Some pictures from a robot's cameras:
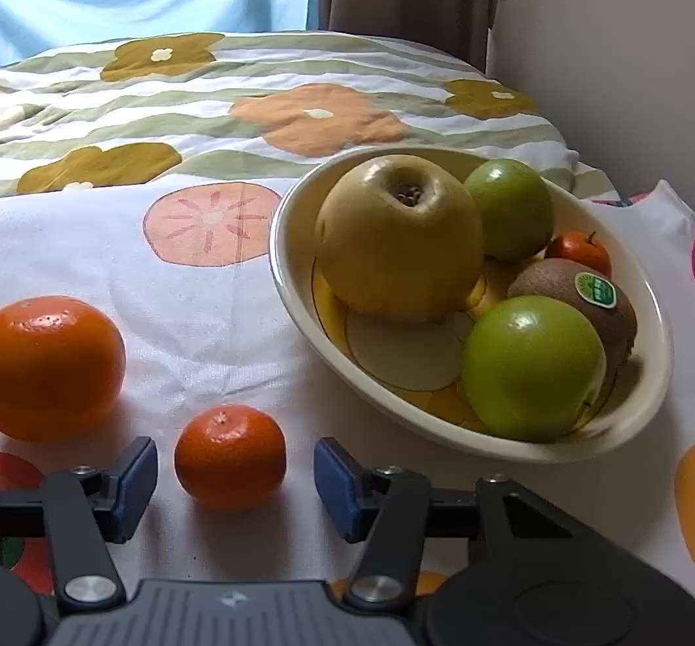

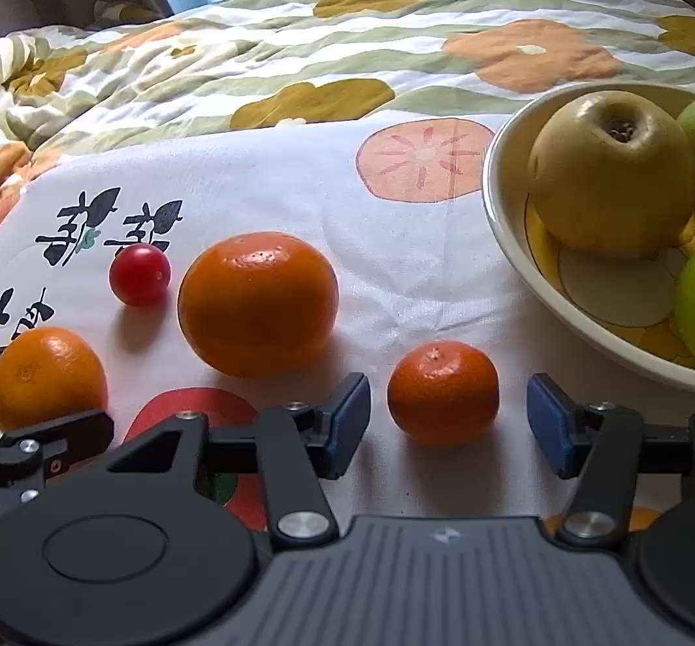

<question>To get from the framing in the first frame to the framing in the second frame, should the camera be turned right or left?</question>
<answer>left</answer>
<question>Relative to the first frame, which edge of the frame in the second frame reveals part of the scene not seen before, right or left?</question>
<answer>left</answer>
